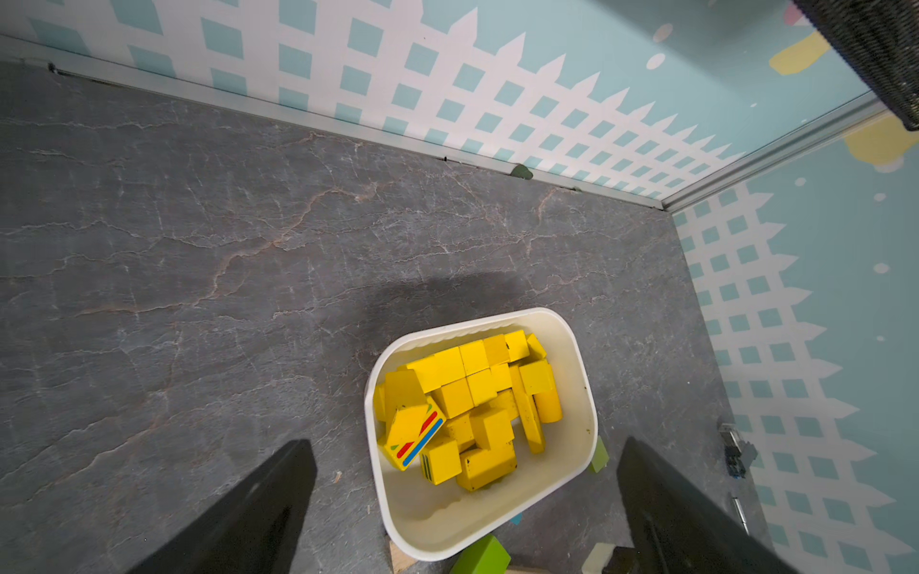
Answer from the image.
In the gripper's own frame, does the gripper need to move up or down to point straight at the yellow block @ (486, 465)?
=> down
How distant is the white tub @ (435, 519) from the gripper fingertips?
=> about 24.6 centimetres
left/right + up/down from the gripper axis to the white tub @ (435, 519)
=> 2.5 centimetres left, then 22.2 centimetres down
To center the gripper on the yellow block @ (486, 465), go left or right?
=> right
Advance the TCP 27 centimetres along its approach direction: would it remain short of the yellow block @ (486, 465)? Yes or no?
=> no
